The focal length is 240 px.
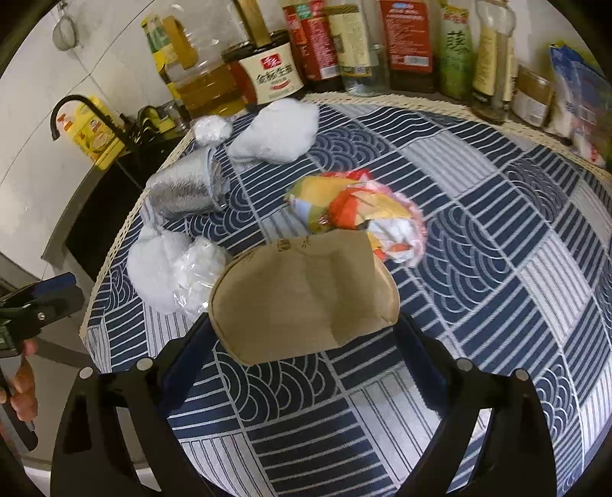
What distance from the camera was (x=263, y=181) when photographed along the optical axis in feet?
0.730

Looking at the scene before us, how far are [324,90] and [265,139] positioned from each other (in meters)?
0.174

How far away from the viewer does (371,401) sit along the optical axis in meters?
0.114

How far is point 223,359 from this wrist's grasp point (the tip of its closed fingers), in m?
0.072

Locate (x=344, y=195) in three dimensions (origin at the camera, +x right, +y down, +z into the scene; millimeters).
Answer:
(23, -33, 129)

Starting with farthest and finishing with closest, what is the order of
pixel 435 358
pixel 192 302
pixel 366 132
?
pixel 366 132, pixel 192 302, pixel 435 358

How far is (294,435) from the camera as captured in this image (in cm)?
11.3

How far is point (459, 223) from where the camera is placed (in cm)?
14.8

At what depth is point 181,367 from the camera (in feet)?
0.239

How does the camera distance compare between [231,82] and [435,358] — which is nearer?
[435,358]

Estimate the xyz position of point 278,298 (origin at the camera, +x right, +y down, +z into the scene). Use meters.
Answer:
(-0.011, 0.019, 0.099)

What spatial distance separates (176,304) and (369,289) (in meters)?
0.129

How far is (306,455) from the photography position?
0.105 m

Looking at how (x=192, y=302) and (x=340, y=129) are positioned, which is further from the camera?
(x=340, y=129)

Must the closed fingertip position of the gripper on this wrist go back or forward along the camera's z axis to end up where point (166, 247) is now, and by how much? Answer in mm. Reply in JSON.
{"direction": "forward", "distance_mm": 27}

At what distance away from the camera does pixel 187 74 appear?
245 millimetres

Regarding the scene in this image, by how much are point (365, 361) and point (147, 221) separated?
287 millimetres

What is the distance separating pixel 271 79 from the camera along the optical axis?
0.808ft

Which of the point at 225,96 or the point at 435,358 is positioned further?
the point at 225,96

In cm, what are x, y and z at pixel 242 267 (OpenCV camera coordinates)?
(-2.8, 0.6, 10.5)

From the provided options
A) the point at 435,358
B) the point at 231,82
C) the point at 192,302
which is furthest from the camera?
the point at 231,82

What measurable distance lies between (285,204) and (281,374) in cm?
13.5

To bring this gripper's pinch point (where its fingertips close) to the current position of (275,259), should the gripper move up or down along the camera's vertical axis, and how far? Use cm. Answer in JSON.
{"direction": "up", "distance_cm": 3.4}

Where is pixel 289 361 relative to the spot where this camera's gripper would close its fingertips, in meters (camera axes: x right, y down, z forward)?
(-0.010, 0.032, 0.009)

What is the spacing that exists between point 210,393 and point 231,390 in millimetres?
18

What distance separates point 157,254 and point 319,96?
29.4 cm

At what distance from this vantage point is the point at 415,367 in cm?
8.1
